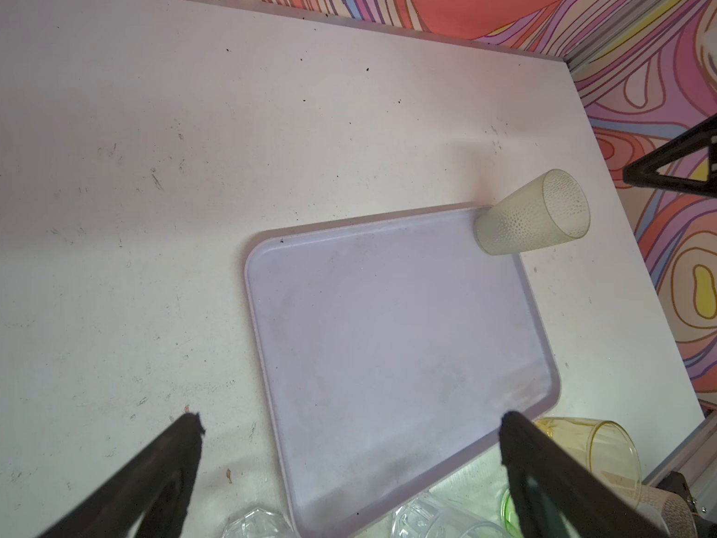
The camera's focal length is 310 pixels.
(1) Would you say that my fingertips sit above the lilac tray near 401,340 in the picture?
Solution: No
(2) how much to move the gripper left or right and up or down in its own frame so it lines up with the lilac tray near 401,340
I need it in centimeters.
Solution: Right: 6.3 centimeters and down: 15.3 centimeters
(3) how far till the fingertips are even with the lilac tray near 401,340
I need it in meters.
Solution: Approximately 0.215 meters
